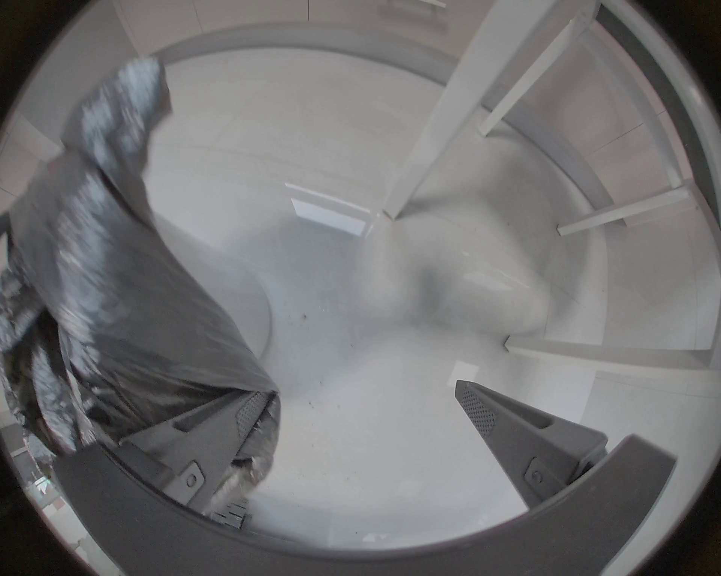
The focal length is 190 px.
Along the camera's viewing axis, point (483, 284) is 12 in out.
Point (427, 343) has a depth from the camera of 12 in.
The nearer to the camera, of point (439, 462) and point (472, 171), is point (439, 462).
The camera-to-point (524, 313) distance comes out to 13 in.
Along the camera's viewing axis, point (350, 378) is 11 in out.
